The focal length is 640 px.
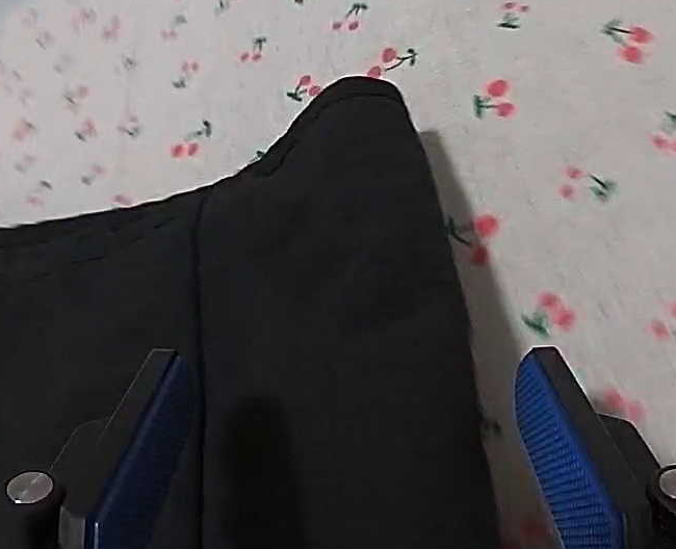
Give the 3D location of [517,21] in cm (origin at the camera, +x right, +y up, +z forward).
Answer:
(6.2, 8.5, 19.7)

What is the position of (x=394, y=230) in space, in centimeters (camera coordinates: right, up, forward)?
(1.5, 1.1, 16.2)

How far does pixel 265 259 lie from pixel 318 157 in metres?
0.034

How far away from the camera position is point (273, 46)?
0.791ft

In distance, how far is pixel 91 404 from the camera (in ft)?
0.581

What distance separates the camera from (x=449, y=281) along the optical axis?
15.1 centimetres

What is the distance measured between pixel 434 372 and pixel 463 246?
4.9 cm

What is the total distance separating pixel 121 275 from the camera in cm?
19.6

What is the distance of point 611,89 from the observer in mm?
174

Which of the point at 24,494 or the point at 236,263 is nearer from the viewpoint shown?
the point at 24,494

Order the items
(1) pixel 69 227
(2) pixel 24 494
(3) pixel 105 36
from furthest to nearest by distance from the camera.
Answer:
(3) pixel 105 36 → (1) pixel 69 227 → (2) pixel 24 494

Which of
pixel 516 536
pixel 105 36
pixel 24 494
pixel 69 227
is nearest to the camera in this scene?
pixel 24 494

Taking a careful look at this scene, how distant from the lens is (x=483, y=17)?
8.02 inches

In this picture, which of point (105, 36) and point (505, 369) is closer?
point (505, 369)

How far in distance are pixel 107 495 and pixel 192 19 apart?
246mm

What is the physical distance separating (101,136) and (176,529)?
18.4 cm

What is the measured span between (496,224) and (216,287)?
8.2 cm

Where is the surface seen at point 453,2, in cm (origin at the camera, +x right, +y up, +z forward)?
(4.2, 9.8, 21.1)

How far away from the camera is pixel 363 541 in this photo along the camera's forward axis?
0.430ft

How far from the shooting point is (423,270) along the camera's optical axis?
0.507 ft

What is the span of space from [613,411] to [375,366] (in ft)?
0.201

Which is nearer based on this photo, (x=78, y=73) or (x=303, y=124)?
(x=303, y=124)

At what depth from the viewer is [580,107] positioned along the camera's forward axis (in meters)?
0.177
